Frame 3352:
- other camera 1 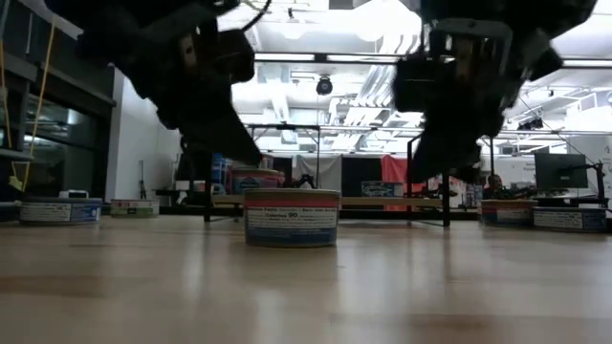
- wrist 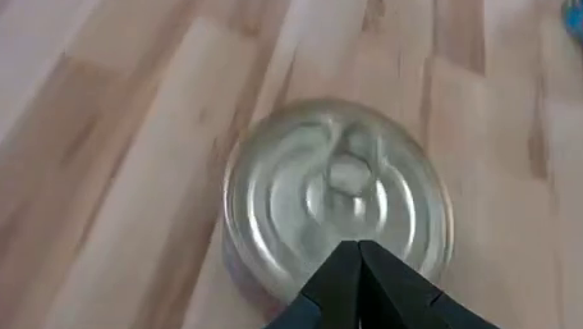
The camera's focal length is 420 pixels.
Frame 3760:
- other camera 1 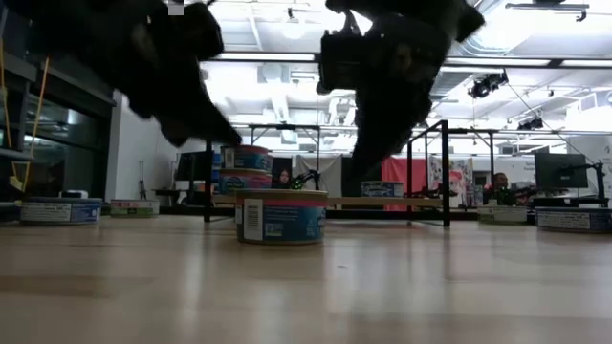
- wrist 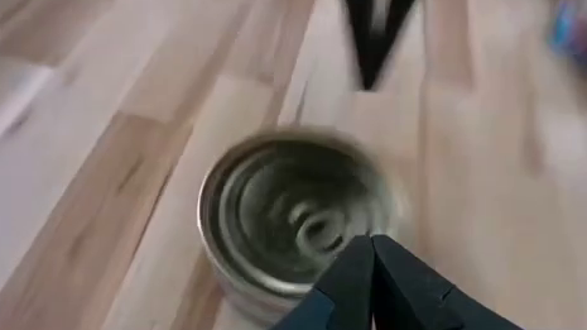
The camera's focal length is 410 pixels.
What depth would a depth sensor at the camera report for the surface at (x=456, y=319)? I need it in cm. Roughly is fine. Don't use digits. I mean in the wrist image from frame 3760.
Six centimetres
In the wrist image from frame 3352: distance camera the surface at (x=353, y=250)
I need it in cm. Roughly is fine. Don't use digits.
Ten centimetres
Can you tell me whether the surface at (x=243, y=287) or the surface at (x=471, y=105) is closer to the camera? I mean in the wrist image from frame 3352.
The surface at (x=243, y=287)
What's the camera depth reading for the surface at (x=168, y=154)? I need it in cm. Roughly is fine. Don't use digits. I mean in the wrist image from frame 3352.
Nineteen centimetres
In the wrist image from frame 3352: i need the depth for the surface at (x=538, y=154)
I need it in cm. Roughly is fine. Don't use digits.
Twenty-five centimetres
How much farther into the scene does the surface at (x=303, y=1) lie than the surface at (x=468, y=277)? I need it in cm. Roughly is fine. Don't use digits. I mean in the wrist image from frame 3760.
Thirteen centimetres
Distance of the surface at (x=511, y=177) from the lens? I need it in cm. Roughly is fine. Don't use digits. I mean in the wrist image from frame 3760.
Twenty-five centimetres
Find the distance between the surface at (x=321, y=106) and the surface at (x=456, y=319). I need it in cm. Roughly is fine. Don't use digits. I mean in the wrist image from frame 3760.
Twenty-one centimetres
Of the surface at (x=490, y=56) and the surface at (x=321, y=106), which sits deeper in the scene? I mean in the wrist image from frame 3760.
The surface at (x=490, y=56)
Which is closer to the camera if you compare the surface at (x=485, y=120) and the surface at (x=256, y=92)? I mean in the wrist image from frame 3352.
The surface at (x=256, y=92)
